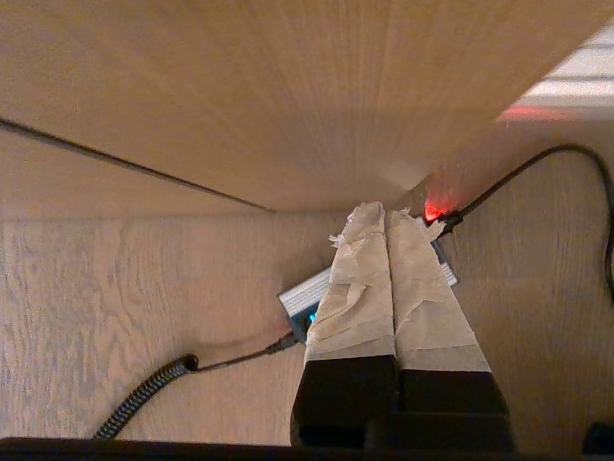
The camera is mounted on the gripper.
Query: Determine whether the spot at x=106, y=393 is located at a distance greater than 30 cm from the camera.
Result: Yes
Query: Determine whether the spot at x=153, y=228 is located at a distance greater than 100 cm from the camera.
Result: No
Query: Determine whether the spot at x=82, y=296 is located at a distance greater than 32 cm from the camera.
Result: Yes
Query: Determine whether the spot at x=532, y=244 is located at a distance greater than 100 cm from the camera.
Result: No
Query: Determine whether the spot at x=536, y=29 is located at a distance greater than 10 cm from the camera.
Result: No
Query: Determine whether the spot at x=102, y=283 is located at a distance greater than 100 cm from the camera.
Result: No
